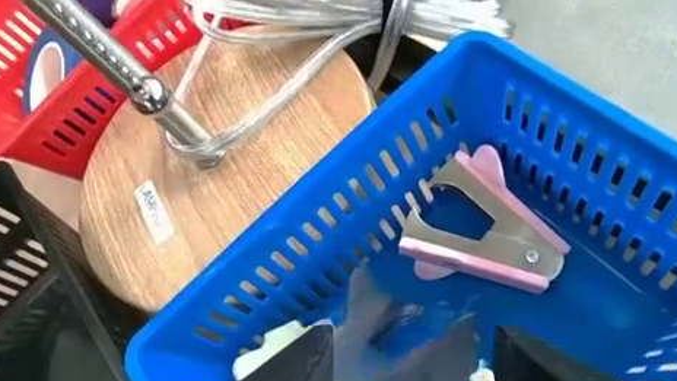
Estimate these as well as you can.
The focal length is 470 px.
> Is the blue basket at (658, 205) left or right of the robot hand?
right
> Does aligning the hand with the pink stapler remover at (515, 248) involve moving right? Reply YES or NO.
YES
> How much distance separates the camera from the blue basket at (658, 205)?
0.131 metres
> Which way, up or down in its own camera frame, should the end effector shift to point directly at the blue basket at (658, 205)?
up
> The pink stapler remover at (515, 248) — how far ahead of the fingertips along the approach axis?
0.057 metres
